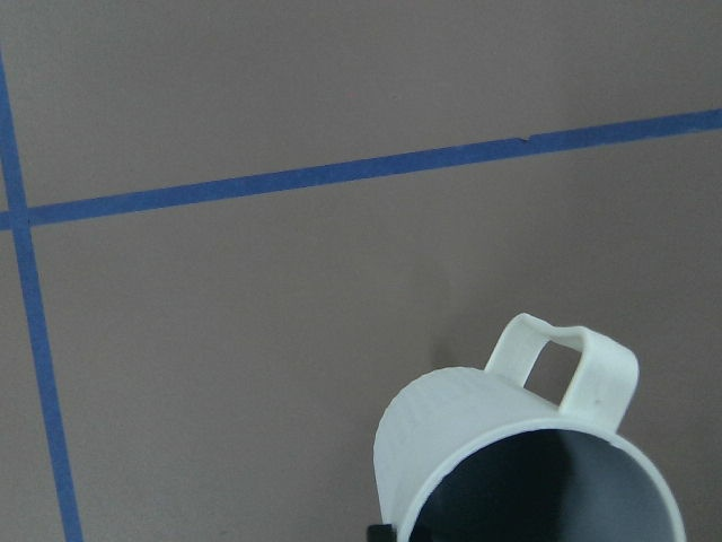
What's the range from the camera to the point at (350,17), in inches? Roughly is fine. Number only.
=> 10
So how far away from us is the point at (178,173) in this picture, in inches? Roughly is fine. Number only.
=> 11
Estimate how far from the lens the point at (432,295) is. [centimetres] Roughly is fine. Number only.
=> 27
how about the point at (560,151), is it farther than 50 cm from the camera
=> No.
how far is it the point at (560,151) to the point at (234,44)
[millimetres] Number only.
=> 175
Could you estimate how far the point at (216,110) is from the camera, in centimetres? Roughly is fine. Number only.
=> 27
